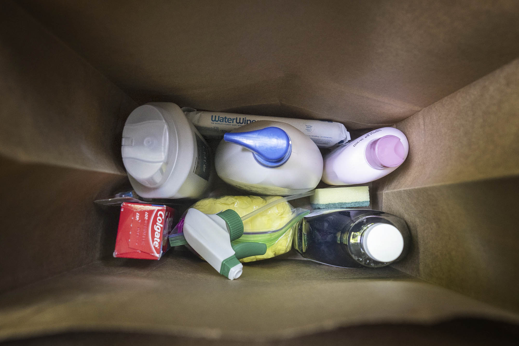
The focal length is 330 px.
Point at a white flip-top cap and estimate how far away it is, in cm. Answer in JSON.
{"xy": [145, 145], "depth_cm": 27.9}
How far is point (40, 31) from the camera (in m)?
0.225
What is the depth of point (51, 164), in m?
0.222
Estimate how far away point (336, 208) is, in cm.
34.7
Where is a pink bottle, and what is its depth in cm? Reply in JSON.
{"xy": [366, 157], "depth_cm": 31.7}
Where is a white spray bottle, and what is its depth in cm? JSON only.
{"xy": [219, 240], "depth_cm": 27.6}
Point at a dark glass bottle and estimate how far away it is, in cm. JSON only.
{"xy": [352, 238], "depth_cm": 30.4}
